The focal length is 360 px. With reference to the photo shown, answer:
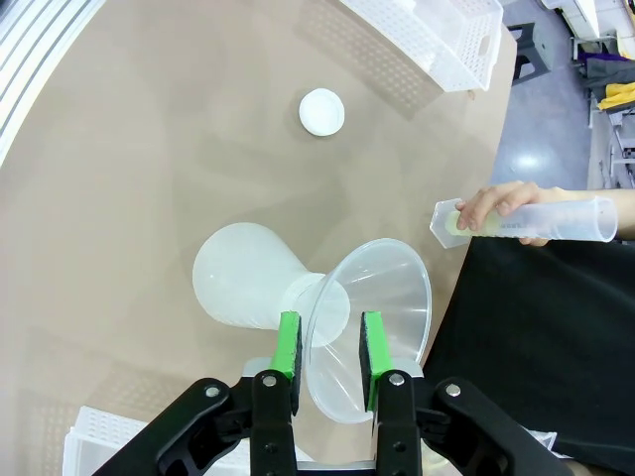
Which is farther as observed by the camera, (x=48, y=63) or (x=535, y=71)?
(x=535, y=71)

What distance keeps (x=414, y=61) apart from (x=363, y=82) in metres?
0.11

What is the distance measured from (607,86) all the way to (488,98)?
3.52 m

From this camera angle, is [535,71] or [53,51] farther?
[535,71]

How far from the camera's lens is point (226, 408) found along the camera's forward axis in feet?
0.33

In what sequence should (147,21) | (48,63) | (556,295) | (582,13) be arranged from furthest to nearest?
1. (582,13)
2. (556,295)
3. (147,21)
4. (48,63)

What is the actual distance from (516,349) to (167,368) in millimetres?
453

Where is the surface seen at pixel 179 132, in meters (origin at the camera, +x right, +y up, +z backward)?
(-0.136, 0.109, -0.325)

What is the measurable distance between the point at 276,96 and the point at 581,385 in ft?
1.71

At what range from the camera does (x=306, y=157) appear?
0.39 metres

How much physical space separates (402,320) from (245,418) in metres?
0.13

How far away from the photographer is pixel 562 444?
0.35 m

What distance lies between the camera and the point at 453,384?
10.7 cm

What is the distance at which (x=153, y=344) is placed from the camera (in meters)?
0.32

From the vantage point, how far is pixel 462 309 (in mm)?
530

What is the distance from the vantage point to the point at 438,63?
441 mm

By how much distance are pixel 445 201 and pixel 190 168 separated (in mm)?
327

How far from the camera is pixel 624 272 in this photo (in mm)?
371

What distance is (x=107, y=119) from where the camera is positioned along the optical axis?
0.29 meters

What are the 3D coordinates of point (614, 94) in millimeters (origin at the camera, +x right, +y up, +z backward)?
(2967, 1492, -2503)

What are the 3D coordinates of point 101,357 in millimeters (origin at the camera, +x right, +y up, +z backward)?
(-212, -111, -298)

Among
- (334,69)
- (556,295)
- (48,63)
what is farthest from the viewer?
(556,295)

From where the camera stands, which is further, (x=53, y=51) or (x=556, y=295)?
(x=556, y=295)
